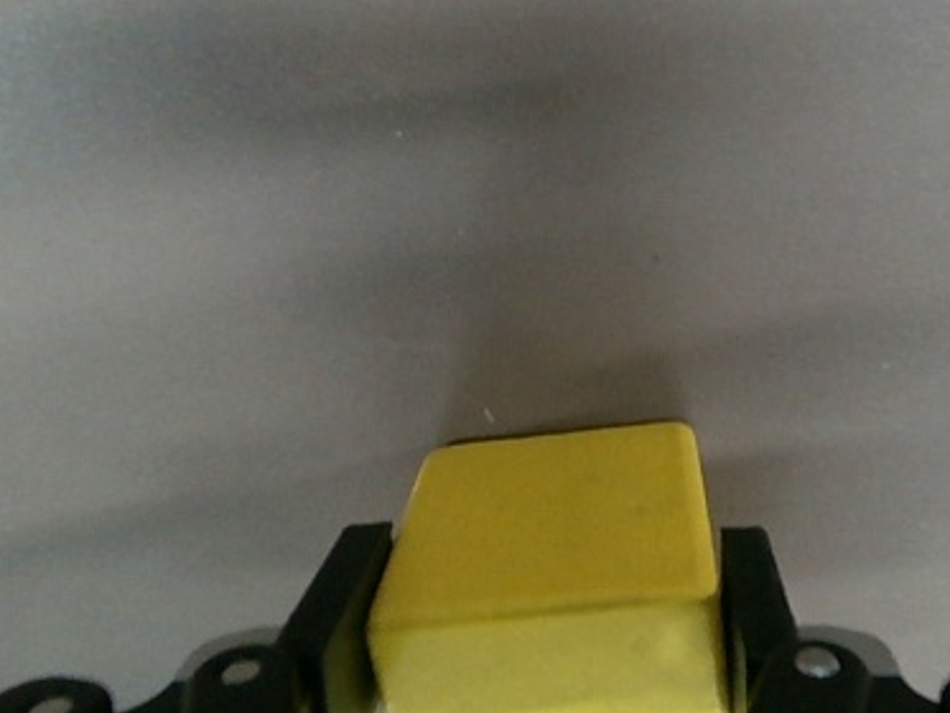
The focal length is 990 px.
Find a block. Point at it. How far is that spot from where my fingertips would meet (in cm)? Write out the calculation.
Where the fingertips would meet: at (555, 574), depth ~ 16.4 cm
Block: at (553, 607), depth ~ 13.7 cm
Forward = object depth - fingertip depth = 13.7 - 16.4 = -2.7 cm
Right of the fingertips ~ 0.2 cm
Down from the fingertips ~ -0.5 cm
Straight-line distance = sqrt(forward**2 + right**2 + down**2) = sqrt((-2.7)**2 + 0.2**2 + (-0.5)**2) = 2.8 cm
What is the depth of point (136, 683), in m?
0.193
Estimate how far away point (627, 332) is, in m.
0.173
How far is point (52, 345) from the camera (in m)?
0.173
